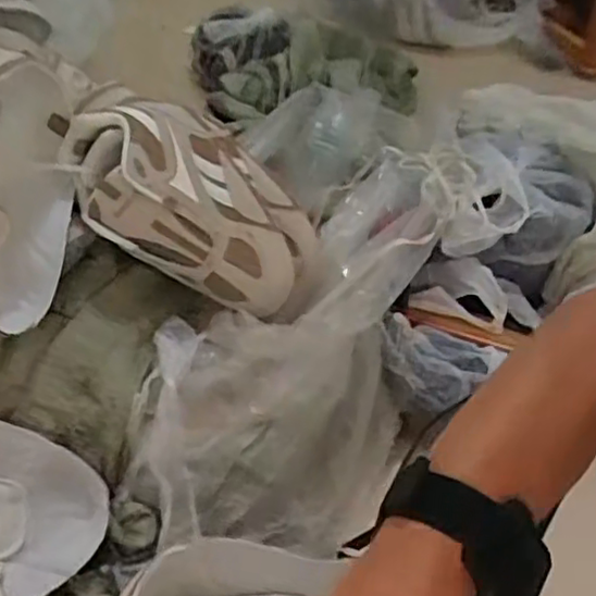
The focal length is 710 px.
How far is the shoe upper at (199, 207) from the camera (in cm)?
78.4
